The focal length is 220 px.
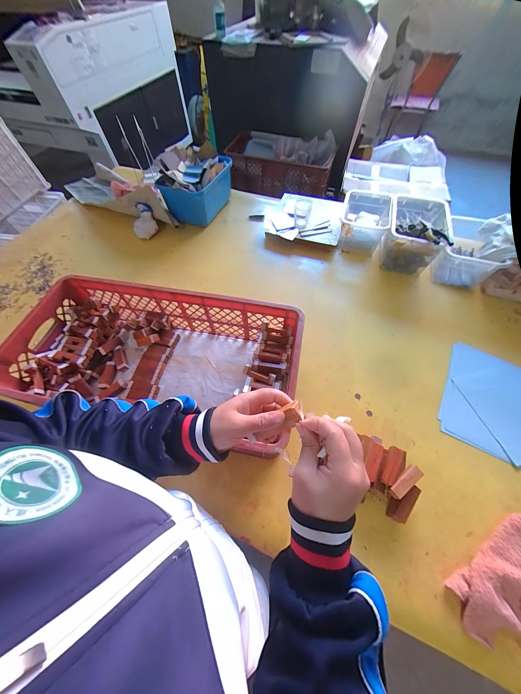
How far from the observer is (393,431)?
554 millimetres

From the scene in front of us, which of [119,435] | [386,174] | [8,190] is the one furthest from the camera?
[386,174]

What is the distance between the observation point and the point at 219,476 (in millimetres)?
514

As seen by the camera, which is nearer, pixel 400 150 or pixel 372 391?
pixel 372 391

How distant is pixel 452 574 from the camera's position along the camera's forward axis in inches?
16.61

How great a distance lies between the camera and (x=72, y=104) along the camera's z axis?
1406mm

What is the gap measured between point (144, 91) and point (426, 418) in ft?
9.065

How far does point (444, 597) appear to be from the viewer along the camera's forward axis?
41.0 cm

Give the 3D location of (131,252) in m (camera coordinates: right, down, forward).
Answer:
(-0.534, -0.392, 0.921)

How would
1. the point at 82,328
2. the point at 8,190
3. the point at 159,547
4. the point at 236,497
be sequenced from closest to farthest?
1. the point at 159,547
2. the point at 236,497
3. the point at 82,328
4. the point at 8,190

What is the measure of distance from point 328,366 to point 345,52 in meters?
1.577

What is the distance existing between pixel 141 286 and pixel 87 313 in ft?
0.668

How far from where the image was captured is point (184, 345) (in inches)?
26.42

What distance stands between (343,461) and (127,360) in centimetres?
66.3

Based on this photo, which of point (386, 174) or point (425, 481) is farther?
point (386, 174)

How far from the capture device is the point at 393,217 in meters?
0.755

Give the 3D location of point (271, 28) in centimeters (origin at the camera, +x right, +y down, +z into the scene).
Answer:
(5.9, -174.2, 121.7)

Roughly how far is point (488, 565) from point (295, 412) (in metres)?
0.533

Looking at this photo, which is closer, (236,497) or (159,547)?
(159,547)

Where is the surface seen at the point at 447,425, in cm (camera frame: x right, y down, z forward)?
(46.9, 19.8, 55.9)

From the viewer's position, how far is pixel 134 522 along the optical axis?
181 millimetres

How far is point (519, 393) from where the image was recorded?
0.582 meters

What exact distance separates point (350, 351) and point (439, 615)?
1.791ft
